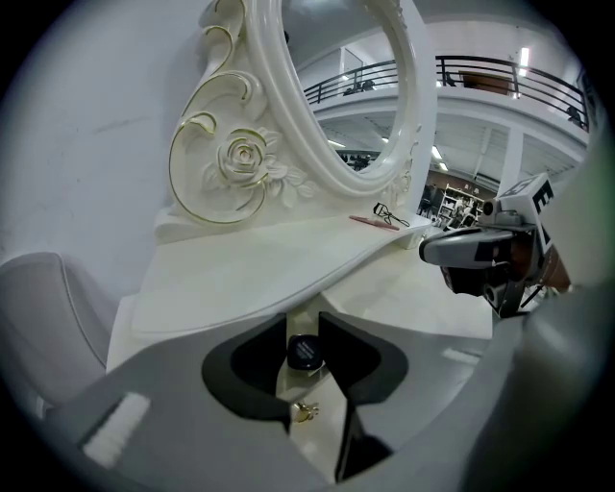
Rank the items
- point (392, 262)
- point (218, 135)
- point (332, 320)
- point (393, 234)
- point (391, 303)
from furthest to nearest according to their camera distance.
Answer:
1. point (392, 262)
2. point (393, 234)
3. point (391, 303)
4. point (218, 135)
5. point (332, 320)

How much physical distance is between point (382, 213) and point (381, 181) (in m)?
0.084

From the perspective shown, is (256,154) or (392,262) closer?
(256,154)

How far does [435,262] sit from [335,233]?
0.460ft

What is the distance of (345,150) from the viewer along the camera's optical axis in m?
3.841

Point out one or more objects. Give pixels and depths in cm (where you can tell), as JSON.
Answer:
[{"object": "little cream drawer", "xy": [309, 439]}, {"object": "small black round-capped makeup tube", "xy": [305, 353], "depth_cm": 8.4}]

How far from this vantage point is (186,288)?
96 millimetres

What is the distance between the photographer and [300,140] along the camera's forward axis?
171mm

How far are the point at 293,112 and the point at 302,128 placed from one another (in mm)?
23

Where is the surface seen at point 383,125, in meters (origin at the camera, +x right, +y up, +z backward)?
(2.029, 3.069, -2.855)

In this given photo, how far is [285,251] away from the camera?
16.3 cm

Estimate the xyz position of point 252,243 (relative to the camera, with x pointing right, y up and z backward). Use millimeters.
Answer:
(-65, 0, -170)

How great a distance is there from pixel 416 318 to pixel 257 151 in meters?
0.334

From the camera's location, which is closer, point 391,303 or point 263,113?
point 263,113

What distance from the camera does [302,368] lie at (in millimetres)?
78

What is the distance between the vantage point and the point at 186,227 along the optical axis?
0.146 meters

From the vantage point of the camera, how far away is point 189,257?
130mm

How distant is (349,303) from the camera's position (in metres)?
0.218
